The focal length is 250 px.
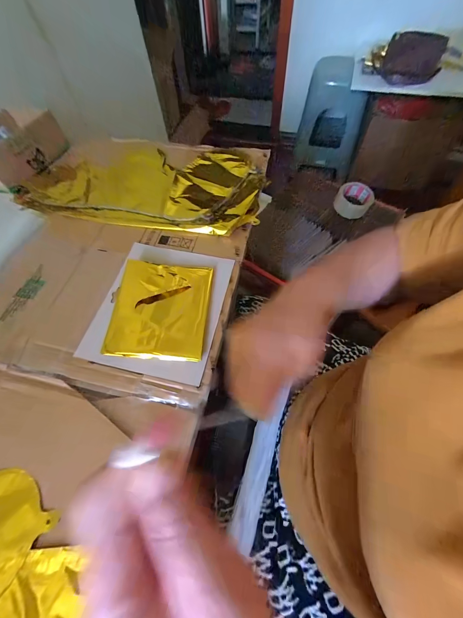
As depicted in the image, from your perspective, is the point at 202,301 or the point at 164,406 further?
the point at 202,301

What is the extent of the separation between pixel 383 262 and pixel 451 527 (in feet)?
0.70

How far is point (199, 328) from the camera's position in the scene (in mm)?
321

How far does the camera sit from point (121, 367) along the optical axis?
0.999ft

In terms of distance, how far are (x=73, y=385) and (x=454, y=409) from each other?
361mm

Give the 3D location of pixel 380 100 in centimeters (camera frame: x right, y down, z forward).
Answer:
(76.9, -107.9, 129.6)

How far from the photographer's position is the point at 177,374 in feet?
0.98

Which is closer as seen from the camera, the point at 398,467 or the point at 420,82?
the point at 398,467

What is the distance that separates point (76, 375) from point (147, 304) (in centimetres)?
12.0

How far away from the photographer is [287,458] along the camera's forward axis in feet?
1.15

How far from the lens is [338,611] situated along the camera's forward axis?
0.974 ft

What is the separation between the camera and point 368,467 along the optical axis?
0.19m

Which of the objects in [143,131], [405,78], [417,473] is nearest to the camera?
[417,473]

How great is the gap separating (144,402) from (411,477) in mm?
250

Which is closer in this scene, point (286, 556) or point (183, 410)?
point (183, 410)

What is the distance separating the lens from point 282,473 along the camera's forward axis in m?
0.35

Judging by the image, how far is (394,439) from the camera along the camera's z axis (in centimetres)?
18.1

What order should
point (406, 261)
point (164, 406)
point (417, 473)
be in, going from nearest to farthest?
1. point (417, 473)
2. point (406, 261)
3. point (164, 406)

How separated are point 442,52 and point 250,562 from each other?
7.676 ft

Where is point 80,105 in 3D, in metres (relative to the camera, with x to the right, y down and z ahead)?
(-0.322, -0.434, 0.526)

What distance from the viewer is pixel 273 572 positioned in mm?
332

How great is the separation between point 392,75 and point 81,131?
1.82 m

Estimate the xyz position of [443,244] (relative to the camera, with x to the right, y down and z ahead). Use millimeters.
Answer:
(196, -60, 232)
